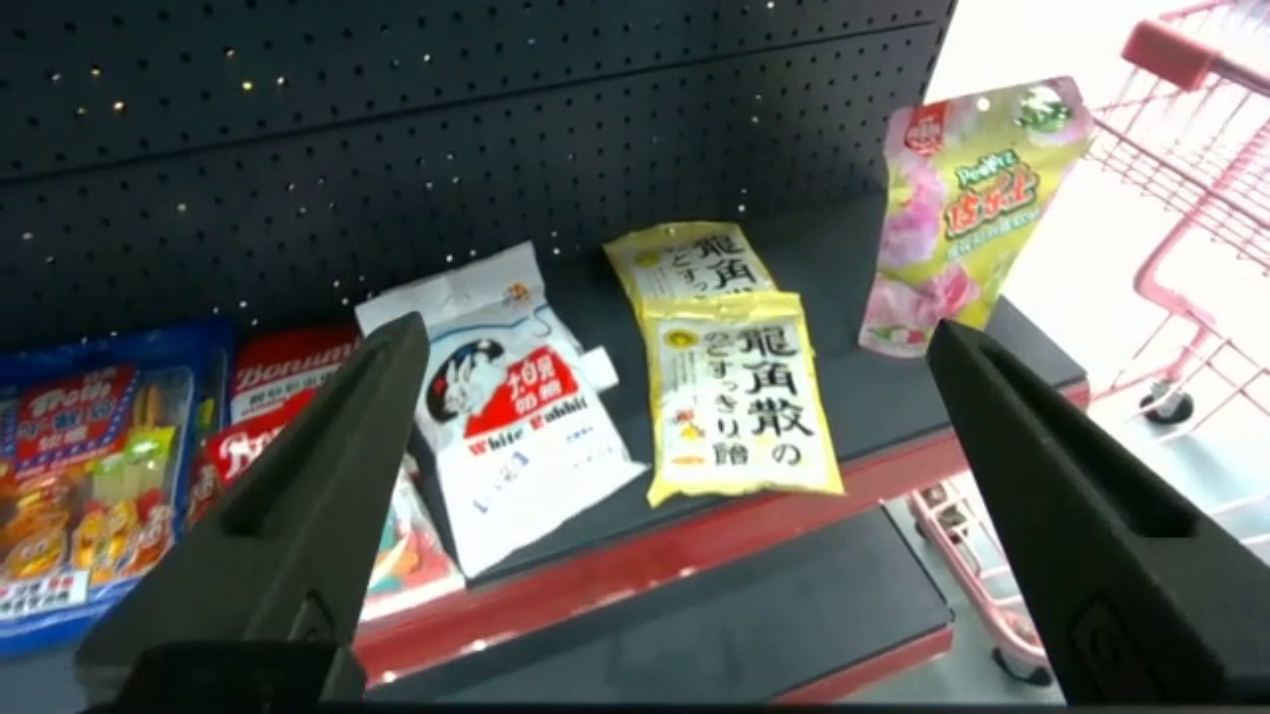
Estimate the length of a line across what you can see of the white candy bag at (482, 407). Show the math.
Actual span: about 12.1 cm
Endpoints: (426, 436), (582, 357)
Span in pixels = sqrt((582 - 426)^2 + (436 - 357)^2) = 175 px
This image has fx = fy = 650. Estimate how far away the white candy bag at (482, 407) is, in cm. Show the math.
Distance from the camera = focal length * actual span / span in pixels = 650 * 12.1 / 175 = 44.9 cm
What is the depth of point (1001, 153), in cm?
44.8
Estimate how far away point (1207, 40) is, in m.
0.45
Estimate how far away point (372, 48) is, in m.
0.43
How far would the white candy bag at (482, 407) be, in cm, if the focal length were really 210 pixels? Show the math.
Distance from the camera = focal length * actual span / span in pixels = 210 * 12.1 / 175 = 14.5 cm
